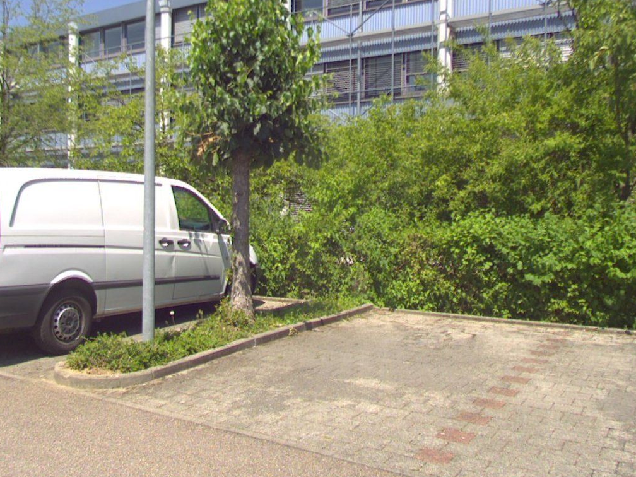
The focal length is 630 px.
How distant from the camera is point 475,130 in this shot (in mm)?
9474

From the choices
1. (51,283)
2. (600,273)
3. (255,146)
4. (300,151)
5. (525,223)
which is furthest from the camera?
(525,223)

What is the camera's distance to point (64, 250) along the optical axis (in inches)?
240

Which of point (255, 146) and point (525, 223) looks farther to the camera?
point (525, 223)

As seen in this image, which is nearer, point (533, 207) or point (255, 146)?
point (255, 146)

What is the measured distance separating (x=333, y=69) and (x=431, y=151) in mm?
3677

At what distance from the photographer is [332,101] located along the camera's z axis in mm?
7031

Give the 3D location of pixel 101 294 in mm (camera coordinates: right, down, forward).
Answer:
(-2318, 592, 6570)

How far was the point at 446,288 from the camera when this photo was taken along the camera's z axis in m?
8.97

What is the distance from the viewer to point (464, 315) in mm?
10628

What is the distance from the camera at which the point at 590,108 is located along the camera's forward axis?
919 cm

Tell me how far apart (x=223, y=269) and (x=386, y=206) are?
3.78m

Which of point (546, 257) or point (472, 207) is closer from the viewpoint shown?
point (546, 257)

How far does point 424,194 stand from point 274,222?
246cm

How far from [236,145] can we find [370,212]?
4964 millimetres

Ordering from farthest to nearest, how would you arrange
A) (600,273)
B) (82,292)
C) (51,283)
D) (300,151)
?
(600,273) > (300,151) > (82,292) > (51,283)

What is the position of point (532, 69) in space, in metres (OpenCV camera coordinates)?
(3.09, -2.41, 9.52)

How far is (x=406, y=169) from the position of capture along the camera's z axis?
10.9 m

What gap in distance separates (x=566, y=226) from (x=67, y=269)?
6.36 metres

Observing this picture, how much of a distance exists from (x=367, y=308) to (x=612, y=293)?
2.98 meters

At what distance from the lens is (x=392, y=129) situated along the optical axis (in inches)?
462

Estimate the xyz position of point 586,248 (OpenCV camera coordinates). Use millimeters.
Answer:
(3208, 102, 8094)

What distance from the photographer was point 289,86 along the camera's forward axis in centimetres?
687
